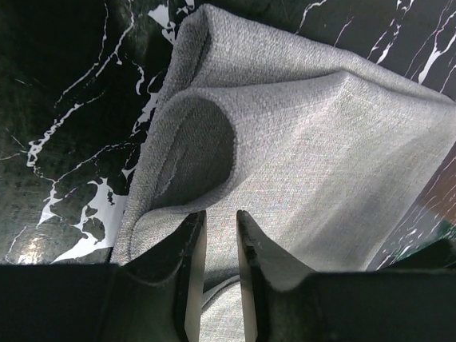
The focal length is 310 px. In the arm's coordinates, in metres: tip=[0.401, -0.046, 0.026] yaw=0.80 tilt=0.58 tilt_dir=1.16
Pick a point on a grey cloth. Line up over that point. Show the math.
Grey cloth: pixel (278, 125)
Going straight down, the gripper lands at: (212, 202)
Offset right in the picture ≈ 0.014 m
Offset up in the picture ≈ 0.051 m
Picture right, in the arm's axes = (cos(yaw), sin(yaw)) = (cos(0.80), sin(0.80)) = (0.697, 0.717)
Picture up, in the arm's axes = (-sin(yaw), cos(yaw)) = (-0.717, 0.697)
Move = offset right × picture right + offset up × picture up = 0.014 × (0.697, 0.717) + 0.051 × (-0.717, 0.697) = (-0.027, 0.046) m
Target = tip + move = (0.401, -0.046) + (-0.027, 0.046) = (0.374, 0.000) m
Distance to move = √((-0.027)² + 0.046²) = 0.053 m
Already lined up (within 0.02 m)? 0.053 ≥ 0.02, so no
